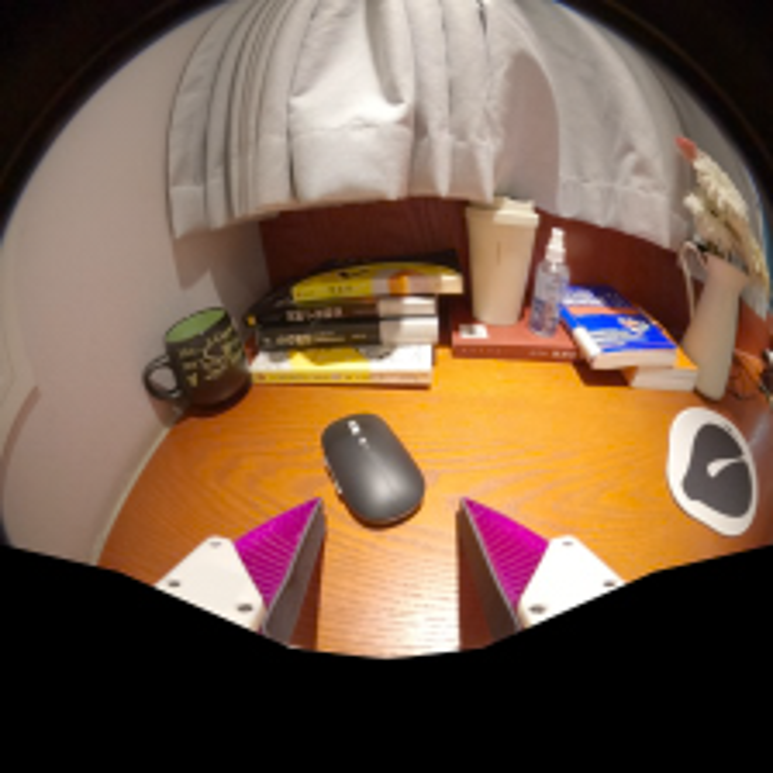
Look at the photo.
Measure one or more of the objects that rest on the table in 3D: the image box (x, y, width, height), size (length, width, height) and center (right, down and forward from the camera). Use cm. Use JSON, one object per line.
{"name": "black computer mouse", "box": [321, 414, 103, 111], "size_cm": [9.3, 5.6, 3.2], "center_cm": [-1.3, 6.2, 22.0]}

